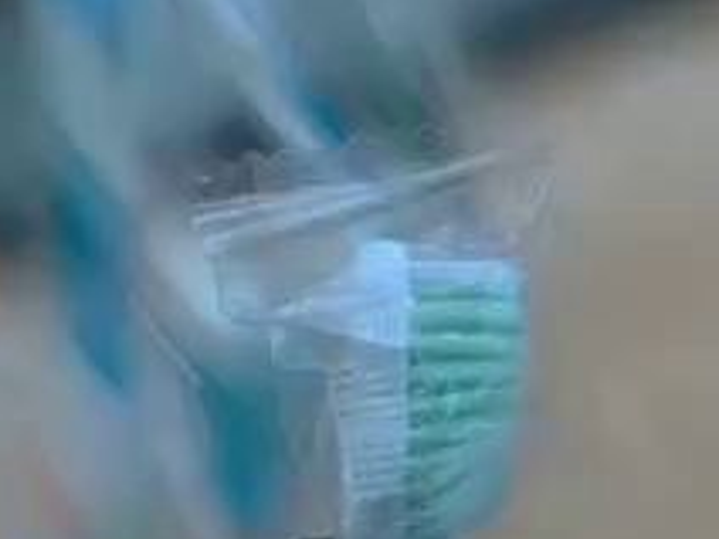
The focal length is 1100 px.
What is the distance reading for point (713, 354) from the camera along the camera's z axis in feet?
1.257

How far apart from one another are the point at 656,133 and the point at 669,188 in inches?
1.40

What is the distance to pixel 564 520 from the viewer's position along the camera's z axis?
0.330m

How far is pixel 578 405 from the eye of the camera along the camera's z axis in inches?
14.34

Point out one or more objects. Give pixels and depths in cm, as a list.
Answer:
- green-bristled toothbrush (429, 381): 9.8 cm

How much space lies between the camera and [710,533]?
328 mm

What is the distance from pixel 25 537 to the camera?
317 mm

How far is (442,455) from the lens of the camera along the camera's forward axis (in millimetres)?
98

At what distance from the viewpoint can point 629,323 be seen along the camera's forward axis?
392mm

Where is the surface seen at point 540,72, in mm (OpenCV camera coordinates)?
(78, -85, 505)

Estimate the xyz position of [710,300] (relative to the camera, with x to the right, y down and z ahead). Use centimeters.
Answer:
(12.4, 1.2, 40.3)

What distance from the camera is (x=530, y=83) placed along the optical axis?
1.642ft
